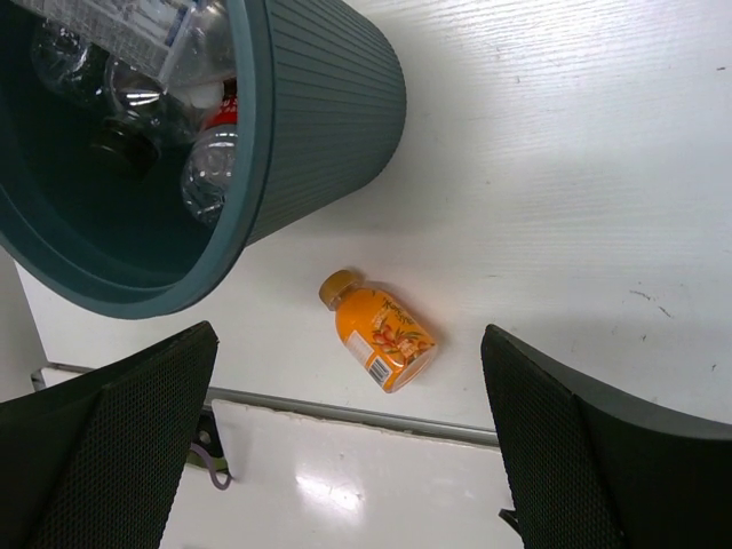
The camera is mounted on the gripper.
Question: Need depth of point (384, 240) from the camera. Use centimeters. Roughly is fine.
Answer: 43

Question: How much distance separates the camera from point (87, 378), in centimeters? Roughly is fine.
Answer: 9

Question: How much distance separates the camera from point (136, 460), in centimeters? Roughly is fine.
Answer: 10

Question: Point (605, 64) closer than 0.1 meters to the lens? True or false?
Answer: False.

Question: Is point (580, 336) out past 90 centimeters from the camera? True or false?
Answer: False.

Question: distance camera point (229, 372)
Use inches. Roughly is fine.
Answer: 23

